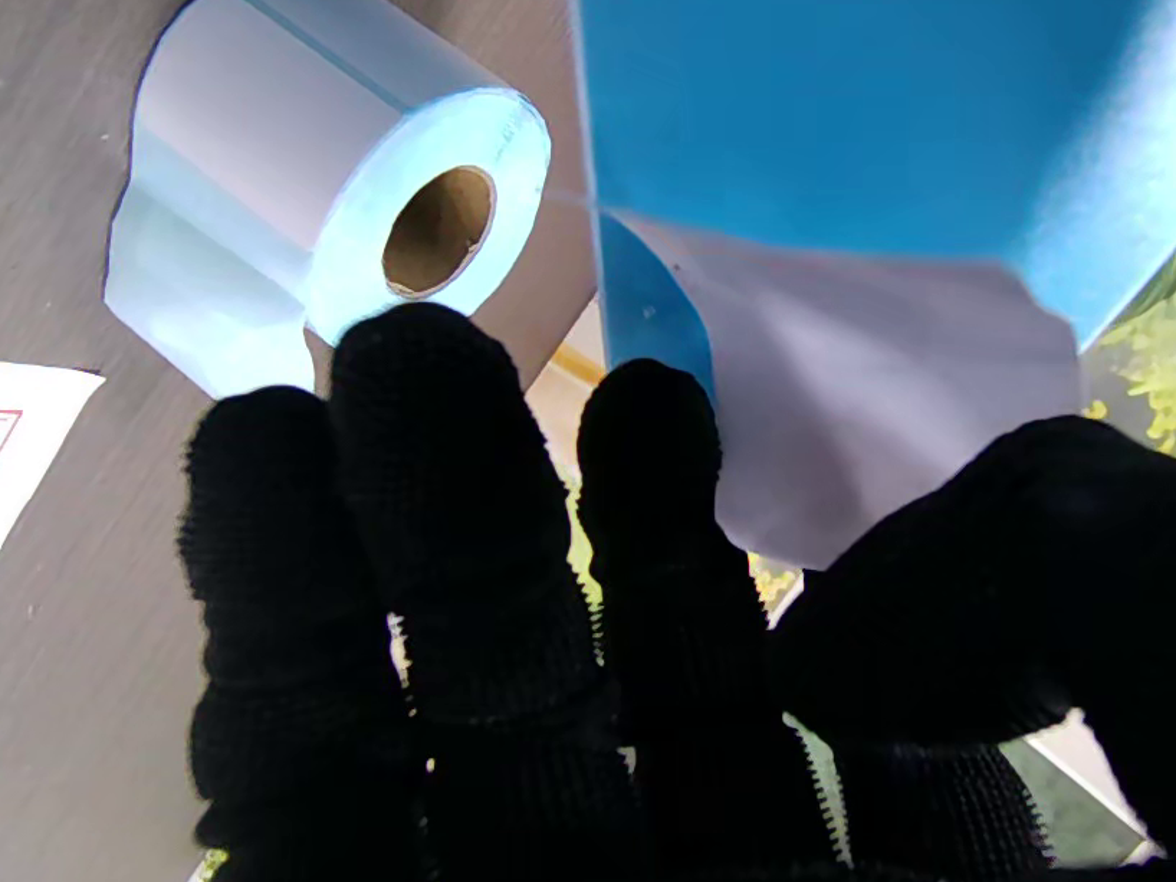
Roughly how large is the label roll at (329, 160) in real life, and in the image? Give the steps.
True size ≈ 11.2 cm
Opposite edges: (183, 373), (423, 26)
Apparent size = √((423 - 183)² + (373 - 26)²) = 422 px
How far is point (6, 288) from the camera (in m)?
0.193
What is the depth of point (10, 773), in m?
0.317
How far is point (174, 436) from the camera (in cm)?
27.5
